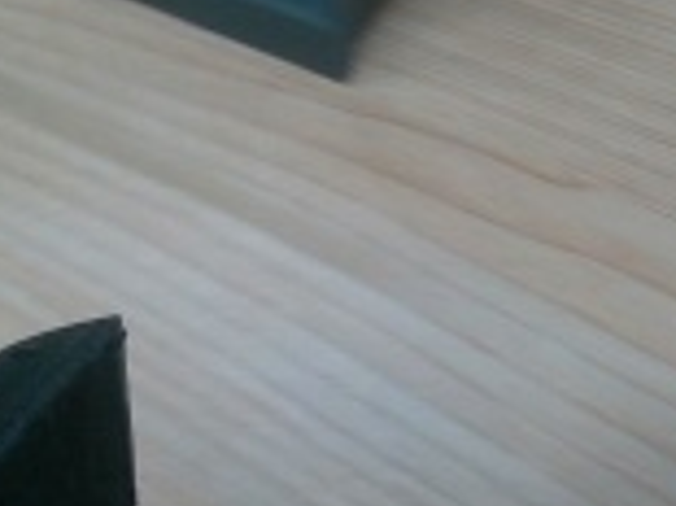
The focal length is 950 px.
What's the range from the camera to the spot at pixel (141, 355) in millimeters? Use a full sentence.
The spot at pixel (141, 355) lies at roughly 164 millimeters from the camera.
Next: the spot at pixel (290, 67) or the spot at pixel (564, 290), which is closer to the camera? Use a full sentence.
Of the spot at pixel (290, 67) and the spot at pixel (564, 290), the shallower in depth is the spot at pixel (564, 290).
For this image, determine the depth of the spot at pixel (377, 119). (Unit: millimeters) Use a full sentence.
The range from the camera to the spot at pixel (377, 119) is 198 millimeters.
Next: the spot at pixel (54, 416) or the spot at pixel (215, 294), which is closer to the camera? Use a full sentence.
Between the spot at pixel (54, 416) and the spot at pixel (215, 294), the one that comes first in depth is the spot at pixel (54, 416).
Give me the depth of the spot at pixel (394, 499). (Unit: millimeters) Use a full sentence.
Judging by eye, the spot at pixel (394, 499) is 144 millimeters from the camera.
